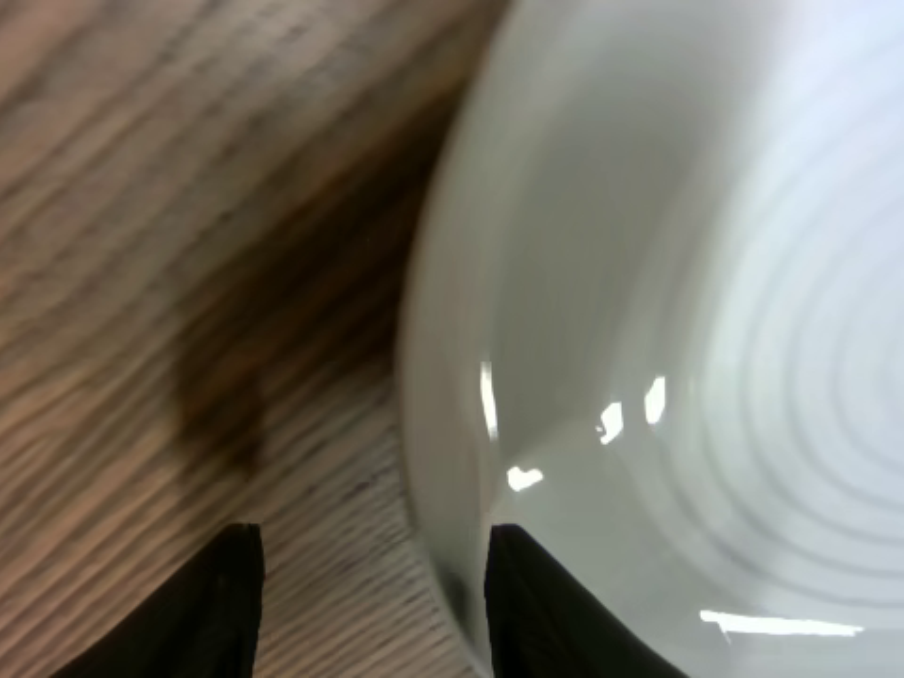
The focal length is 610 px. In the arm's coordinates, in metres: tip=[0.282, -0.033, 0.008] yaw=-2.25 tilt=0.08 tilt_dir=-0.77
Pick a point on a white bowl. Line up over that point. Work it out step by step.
White bowl: at (690, 330)
Where the gripper would land: (362, 504)
Error right in the image ≈ 0.052 m
Error up in the image ≈ 0.033 m
Image right, in the arm's axes = (cos(yaw), sin(yaw)) = (cos(-2.25), sin(-2.25)) = (-0.628, -0.778)
Image up, in the arm's axes = (-sin(yaw), cos(yaw)) = (0.778, -0.628)
Move = error right × image right + error up × image up = 0.052 × (-0.628, -0.778) + 0.033 × (0.778, -0.628) = (-0.007, -0.061) m
Goal = tip + move = (0.282, -0.033) + (-0.007, -0.061) = (0.275, -0.094) m
Distance to move = √((-0.007)² + (-0.061)²) = 0.061 m
Lined up before the move (within 0.02 m)? 0.061 ≥ 0.02, so no
